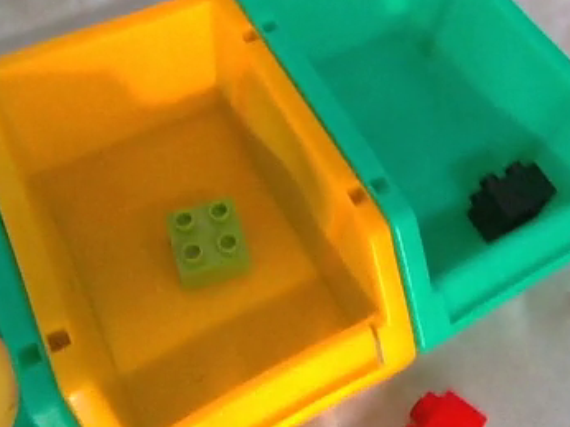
If the gripper and the black lego at (509, 200) were listed in the camera's left-to-right order, would the black lego at (509, 200) come last?
yes
When the gripper slides sideways to push the lime lego at (210, 241), which side of the gripper leads, left or right, from the camera's view?
left
